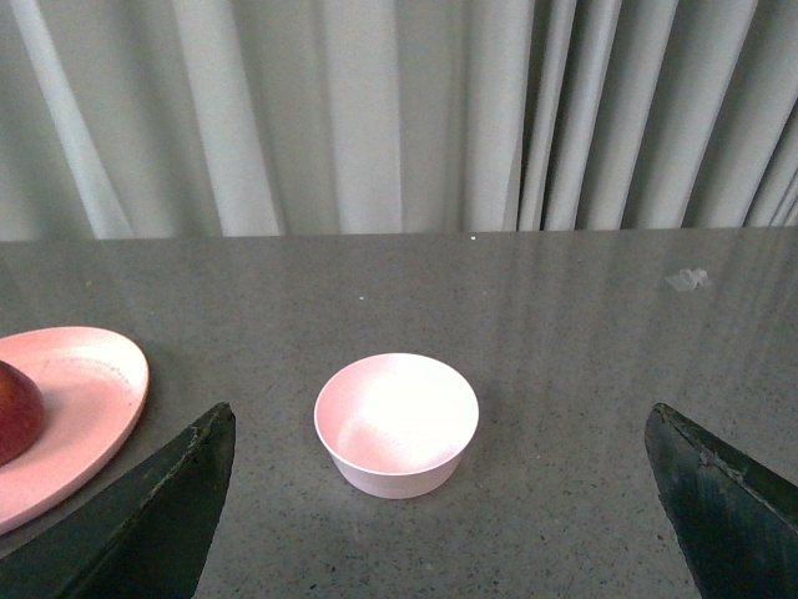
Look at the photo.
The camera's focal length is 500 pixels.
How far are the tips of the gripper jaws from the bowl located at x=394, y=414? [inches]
Approximately 12.8 in.

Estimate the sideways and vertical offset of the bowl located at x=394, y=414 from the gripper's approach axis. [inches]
Move the gripper 0.5 in left and 8.6 in down.

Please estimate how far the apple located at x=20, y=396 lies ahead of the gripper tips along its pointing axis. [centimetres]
21.3 cm in the pointing direction.

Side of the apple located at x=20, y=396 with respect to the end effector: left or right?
It's left for the apple located at x=20, y=396.

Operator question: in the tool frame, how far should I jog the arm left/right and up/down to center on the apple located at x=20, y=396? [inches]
Shift 11.7 in left and 7.0 in down.

